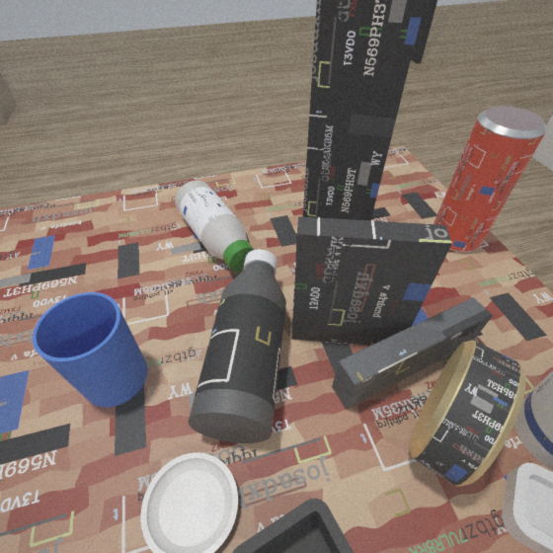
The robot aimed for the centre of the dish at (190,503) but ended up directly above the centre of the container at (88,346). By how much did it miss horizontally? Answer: 12 cm
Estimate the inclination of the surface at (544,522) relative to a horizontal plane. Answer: 0°
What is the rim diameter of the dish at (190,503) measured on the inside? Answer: 5 cm
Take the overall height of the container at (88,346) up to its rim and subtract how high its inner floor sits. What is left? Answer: 7 cm
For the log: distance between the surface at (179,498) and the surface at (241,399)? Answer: 8 cm
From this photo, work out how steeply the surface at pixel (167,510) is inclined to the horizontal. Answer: 0°
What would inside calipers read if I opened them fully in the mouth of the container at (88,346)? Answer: 5 cm
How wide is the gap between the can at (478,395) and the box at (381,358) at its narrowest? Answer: 1 cm
